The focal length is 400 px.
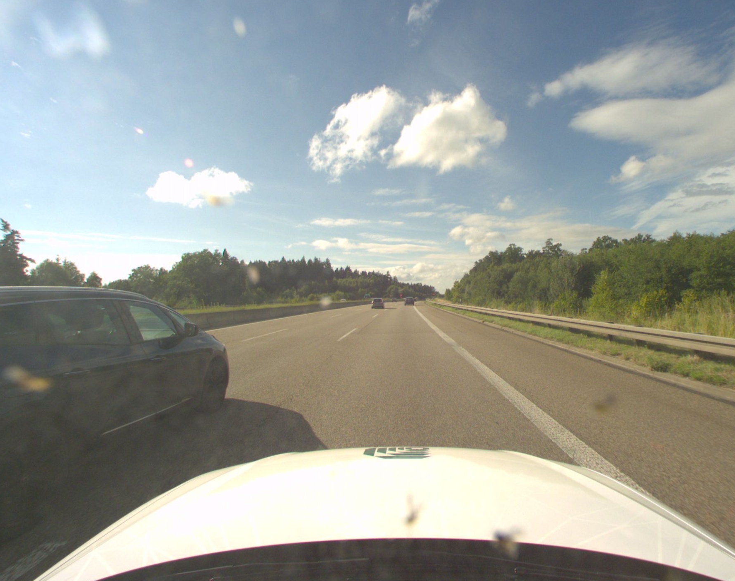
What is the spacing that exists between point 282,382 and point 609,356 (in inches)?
309

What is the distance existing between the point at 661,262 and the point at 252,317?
47279 mm

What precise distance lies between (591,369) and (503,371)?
75.7 inches

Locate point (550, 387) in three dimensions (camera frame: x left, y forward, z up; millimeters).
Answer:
(-3073, 6529, -1593)

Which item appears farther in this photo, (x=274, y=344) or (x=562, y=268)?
(x=562, y=268)

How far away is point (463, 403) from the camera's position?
561 centimetres

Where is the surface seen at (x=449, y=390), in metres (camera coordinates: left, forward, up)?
(-1.34, 6.40, -1.59)

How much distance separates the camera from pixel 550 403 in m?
5.51

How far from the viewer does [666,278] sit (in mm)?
44016

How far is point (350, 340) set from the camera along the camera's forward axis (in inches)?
574

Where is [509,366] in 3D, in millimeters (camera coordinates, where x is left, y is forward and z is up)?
(-3128, 8581, -1633)

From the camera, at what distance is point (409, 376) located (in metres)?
7.65

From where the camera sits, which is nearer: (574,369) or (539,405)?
(539,405)

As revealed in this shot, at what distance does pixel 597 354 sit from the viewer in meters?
10.1

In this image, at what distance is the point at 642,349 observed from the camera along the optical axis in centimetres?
939

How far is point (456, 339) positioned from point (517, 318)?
26.2ft

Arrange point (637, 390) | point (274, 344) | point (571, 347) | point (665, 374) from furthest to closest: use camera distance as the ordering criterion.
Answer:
point (274, 344) > point (571, 347) > point (665, 374) > point (637, 390)

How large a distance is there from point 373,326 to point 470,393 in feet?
49.4

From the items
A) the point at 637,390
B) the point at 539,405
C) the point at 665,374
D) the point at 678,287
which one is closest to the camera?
the point at 539,405

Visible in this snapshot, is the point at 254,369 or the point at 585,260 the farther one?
the point at 585,260

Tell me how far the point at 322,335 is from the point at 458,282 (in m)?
64.7

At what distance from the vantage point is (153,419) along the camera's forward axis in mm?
4114

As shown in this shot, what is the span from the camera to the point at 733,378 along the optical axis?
617 centimetres
